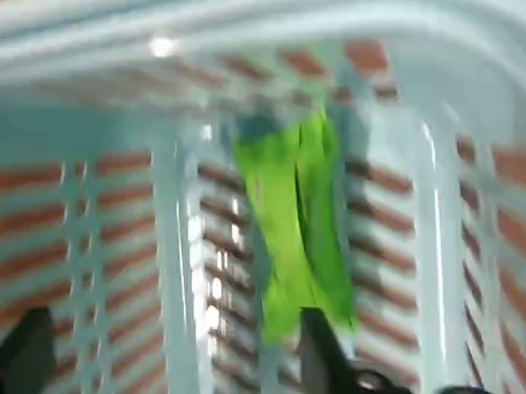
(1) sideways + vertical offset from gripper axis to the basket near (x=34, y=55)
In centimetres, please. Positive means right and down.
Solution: (-4.2, -8.5)
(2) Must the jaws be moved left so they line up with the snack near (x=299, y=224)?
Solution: No.
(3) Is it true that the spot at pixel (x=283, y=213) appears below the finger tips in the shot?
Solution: No.
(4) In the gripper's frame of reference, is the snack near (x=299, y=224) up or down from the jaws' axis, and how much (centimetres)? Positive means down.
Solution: -1.0
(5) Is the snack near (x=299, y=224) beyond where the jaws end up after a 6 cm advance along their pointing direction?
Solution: Yes.
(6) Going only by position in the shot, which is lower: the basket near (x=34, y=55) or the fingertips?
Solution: The fingertips.
